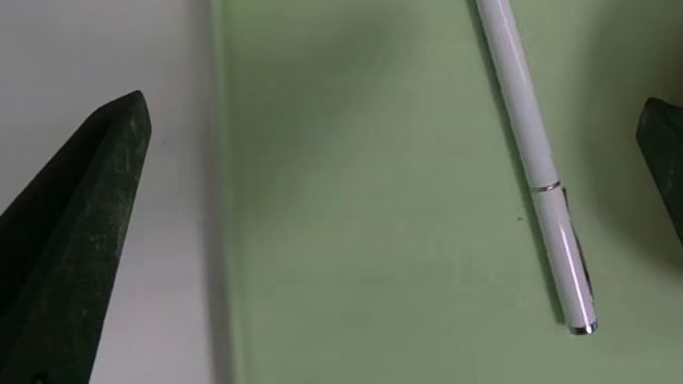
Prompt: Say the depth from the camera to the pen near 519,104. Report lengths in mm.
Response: About 197 mm.

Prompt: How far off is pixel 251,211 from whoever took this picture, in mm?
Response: Somewhere near 194 mm.

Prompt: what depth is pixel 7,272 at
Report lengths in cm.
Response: I'd estimate 8.0 cm.

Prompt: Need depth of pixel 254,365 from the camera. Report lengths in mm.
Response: Around 201 mm.

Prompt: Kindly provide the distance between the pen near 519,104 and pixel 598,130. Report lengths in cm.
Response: They're about 2.9 cm apart.

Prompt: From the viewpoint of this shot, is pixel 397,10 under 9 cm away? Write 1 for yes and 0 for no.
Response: 0

